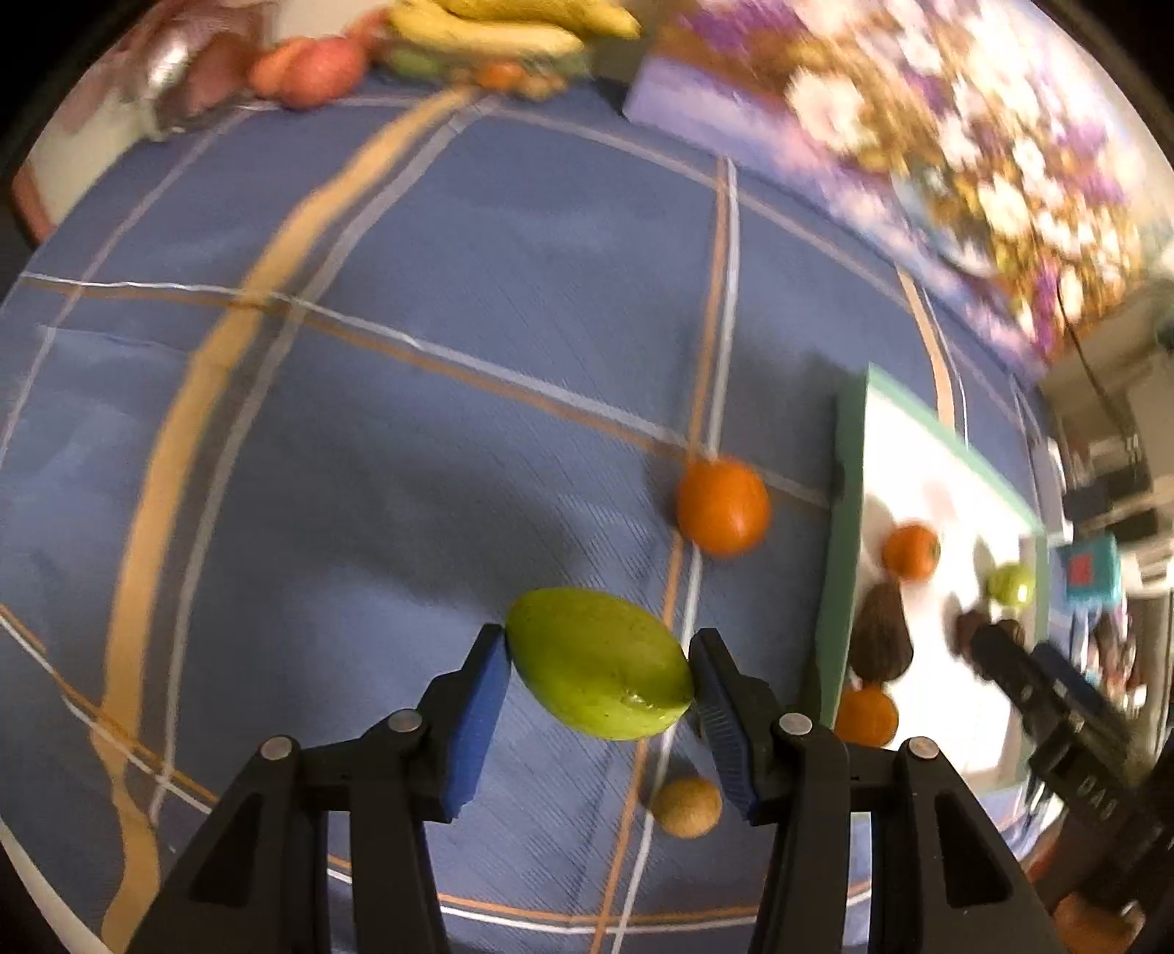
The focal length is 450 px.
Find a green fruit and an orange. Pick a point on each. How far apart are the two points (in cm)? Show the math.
Green fruit: at (605, 667), depth ≈ 9.4 cm
Orange: at (723, 501), depth ≈ 15.6 cm
Gap across the image ≈ 5.8 cm
Depth gap = 15.6 - 9.4 = 6.2 cm
Total distance = √(gap across the image² + depth gap²) = √(5.8² + 6.2²) = 8.5 cm
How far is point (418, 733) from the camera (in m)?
0.070
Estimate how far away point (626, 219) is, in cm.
21.5
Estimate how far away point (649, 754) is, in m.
0.153
